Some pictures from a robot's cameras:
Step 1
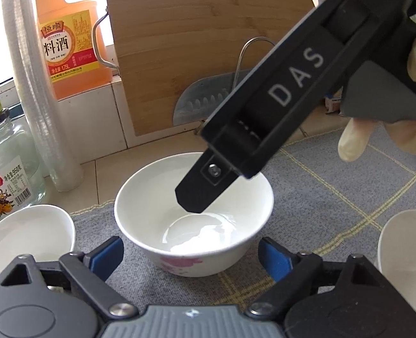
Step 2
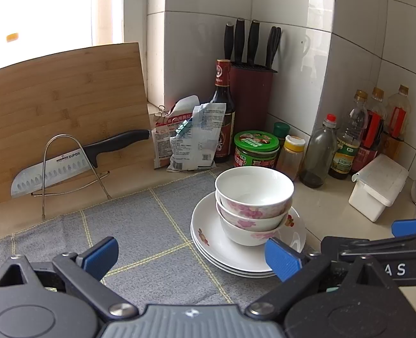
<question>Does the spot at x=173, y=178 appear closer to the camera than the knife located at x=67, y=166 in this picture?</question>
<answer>no</answer>
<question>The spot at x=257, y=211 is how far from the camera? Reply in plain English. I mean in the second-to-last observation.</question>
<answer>Maybe 16.8 cm.</answer>
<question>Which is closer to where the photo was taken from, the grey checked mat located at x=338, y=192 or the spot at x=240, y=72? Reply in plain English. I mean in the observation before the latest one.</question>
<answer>That's the grey checked mat located at x=338, y=192.</answer>
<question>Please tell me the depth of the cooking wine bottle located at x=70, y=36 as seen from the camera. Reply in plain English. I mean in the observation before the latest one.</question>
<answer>About 25.1 cm from the camera.</answer>
